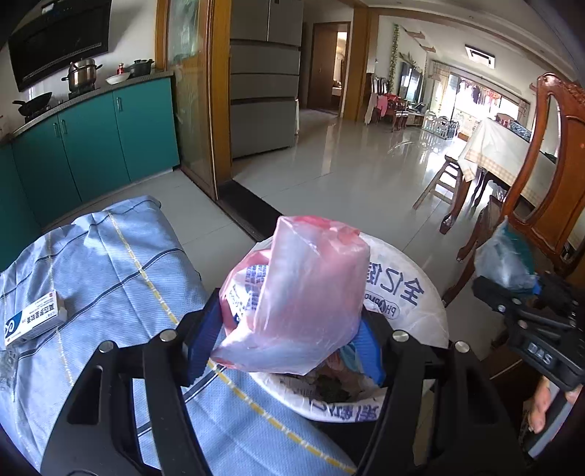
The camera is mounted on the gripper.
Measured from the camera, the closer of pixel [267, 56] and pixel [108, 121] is pixel [108, 121].
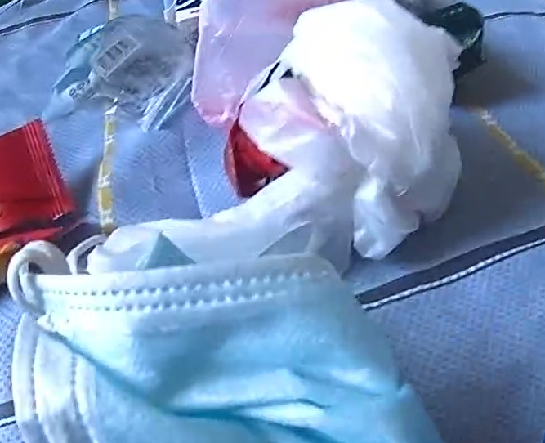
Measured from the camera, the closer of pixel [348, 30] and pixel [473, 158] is pixel [348, 30].
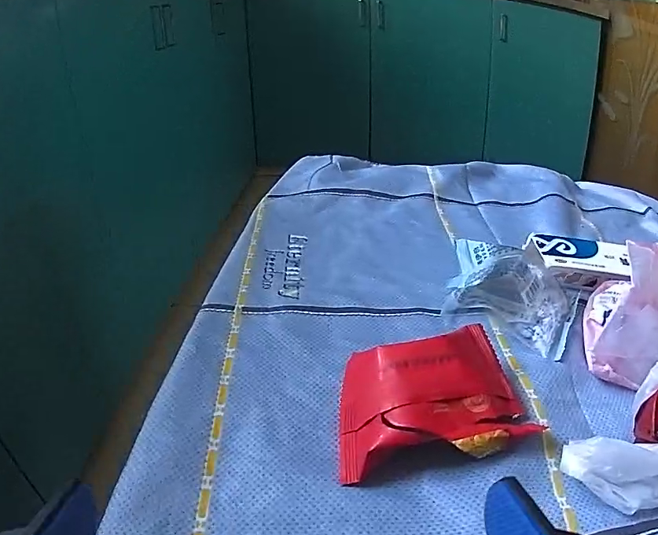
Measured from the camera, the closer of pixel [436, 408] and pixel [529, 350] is pixel [436, 408].
